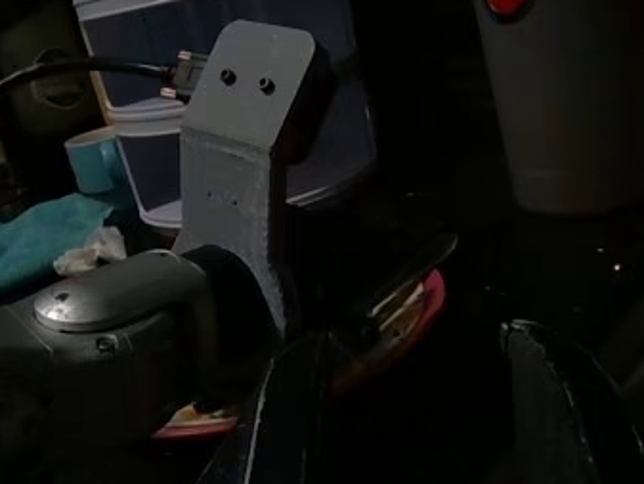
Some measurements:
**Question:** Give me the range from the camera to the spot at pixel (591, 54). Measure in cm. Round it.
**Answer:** The spot at pixel (591, 54) sits about 44 cm away.

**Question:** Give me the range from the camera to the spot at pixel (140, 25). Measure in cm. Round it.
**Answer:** The spot at pixel (140, 25) sits about 58 cm away.

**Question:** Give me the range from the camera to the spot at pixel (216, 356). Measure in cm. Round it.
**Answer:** The spot at pixel (216, 356) sits about 29 cm away.

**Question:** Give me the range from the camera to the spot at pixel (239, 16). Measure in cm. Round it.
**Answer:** The spot at pixel (239, 16) sits about 57 cm away.

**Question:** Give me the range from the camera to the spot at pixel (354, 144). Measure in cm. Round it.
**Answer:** The spot at pixel (354, 144) sits about 65 cm away.

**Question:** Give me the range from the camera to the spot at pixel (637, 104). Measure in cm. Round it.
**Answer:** The spot at pixel (637, 104) sits about 45 cm away.

